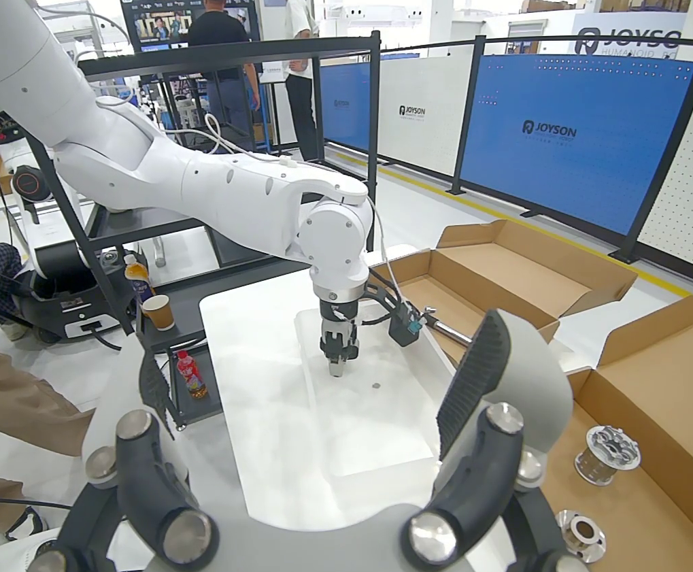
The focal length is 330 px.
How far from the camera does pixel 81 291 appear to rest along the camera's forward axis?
58.94 inches

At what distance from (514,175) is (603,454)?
256.4 cm

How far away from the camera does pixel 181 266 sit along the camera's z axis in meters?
2.209

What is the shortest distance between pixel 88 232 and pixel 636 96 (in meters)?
2.588

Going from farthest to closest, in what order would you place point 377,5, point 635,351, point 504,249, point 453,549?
point 377,5, point 504,249, point 635,351, point 453,549

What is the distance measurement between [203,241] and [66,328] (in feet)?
3.936

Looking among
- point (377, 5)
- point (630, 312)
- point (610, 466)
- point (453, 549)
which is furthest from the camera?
point (377, 5)

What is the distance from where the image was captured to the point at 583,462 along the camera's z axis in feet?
1.318

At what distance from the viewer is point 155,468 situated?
0.213 feet

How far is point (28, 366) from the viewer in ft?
4.676

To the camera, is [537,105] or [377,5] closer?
[537,105]

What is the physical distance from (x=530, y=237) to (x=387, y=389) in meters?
0.509

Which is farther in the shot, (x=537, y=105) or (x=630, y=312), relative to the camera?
(x=537, y=105)

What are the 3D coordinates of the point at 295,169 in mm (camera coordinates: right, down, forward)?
(-61, -133, 374)

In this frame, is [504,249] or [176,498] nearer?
[176,498]

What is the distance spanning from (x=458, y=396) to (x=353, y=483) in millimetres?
354

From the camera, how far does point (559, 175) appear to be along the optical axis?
7.314 feet

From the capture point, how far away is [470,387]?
3.60 inches

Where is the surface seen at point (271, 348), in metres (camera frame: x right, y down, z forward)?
(-0.138, 0.114, 0.576)

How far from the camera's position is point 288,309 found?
66.7cm

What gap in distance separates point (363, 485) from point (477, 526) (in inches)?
14.82

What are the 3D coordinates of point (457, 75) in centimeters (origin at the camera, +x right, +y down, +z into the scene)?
(89.9, -172.3, 270.4)

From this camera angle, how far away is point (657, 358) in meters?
0.463
